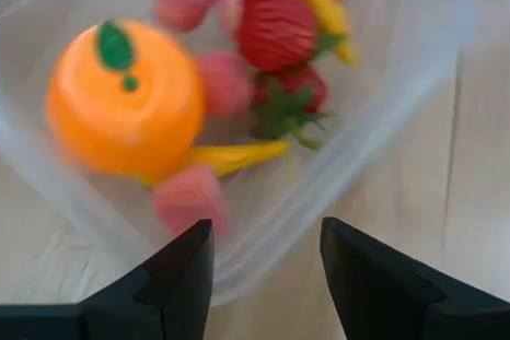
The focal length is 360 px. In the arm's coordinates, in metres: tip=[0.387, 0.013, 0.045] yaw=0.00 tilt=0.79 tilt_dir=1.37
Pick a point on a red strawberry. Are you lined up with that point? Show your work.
Red strawberry: at (278, 26)
Going straight down, the gripper lands at: (233, 263)
Error right in the image ≈ 0.008 m
Error up in the image ≈ 0.084 m
Image right, in the arm's axes = (cos(yaw), sin(yaw)) = (cos(0.00), sin(0.00)) = (1.000, 0.000)
Image up, in the arm's axes = (-sin(yaw), cos(yaw)) = (0.000, 1.000)
Move = error right * image right + error up * image up = 0.008 * (1.000, 0.000) + 0.084 * (0.000, 1.000) = (0.008, 0.084) m
Goal = tip + move = (0.387, 0.013) + (0.008, 0.084) = (0.395, 0.097) m
Length of the move = sqrt(0.008^2 + 0.084^2) = 0.084 m
Lined up (within 0.02 m)? 0.084 >= 0.02, so no
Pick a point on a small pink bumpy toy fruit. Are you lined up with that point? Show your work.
Small pink bumpy toy fruit: at (188, 196)
Going straight down, the gripper lands at: (233, 263)
Error right in the image ≈ -0.023 m
Error up in the image ≈ 0.019 m
Image right, in the arm's axes = (cos(yaw), sin(yaw)) = (cos(0.00), sin(0.00)) = (1.000, 0.000)
Image up, in the arm's axes = (-sin(yaw), cos(yaw)) = (0.000, 1.000)
Move = error right * image right + error up * image up = -0.023 * (1.000, 0.000) + 0.019 * (0.000, 1.000) = (-0.023, 0.019) m
Goal = tip + move = (0.387, 0.013) + (-0.023, 0.019) = (0.364, 0.032) m
Length of the move = sqrt((-0.023)^2 + 0.019^2) = 0.030 m
Lined up (within 0.02 m)? 0.030 >= 0.02, so no
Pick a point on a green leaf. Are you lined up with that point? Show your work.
Green leaf: at (115, 48)
Going straight down, the gripper lands at: (233, 263)
Error right in the image ≈ -0.051 m
Error up in the image ≈ 0.059 m
Image right, in the arm's axes = (cos(yaw), sin(yaw)) = (cos(0.00), sin(0.00)) = (1.000, 0.000)
Image up, in the arm's axes = (-sin(yaw), cos(yaw)) = (0.000, 1.000)
Move = error right * image right + error up * image up = -0.051 * (1.000, 0.000) + 0.059 * (0.000, 1.000) = (-0.051, 0.059) m
Goal = tip + move = (0.387, 0.013) + (-0.051, 0.059) = (0.336, 0.072) m
Length of the move = sqrt((-0.051)^2 + 0.059^2) = 0.078 m
Lined up (within 0.02 m)? 0.078 >= 0.02, so no
